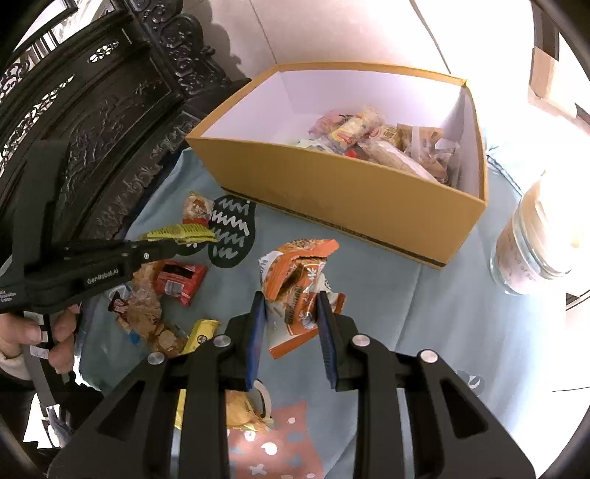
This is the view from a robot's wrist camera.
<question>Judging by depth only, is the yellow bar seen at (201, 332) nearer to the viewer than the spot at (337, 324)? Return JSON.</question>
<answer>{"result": false}</answer>
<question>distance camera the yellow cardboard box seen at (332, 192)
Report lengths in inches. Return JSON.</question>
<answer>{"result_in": 7.7}</answer>
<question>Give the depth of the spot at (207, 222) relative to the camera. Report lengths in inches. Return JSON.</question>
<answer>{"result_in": 12.6}</answer>
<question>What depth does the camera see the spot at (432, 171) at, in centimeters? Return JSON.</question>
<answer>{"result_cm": 21.3}</answer>
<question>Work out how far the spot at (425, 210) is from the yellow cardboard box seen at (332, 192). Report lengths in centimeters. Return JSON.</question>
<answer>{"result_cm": 8.2}</answer>
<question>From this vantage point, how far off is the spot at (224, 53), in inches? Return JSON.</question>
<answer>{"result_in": 13.6}</answer>
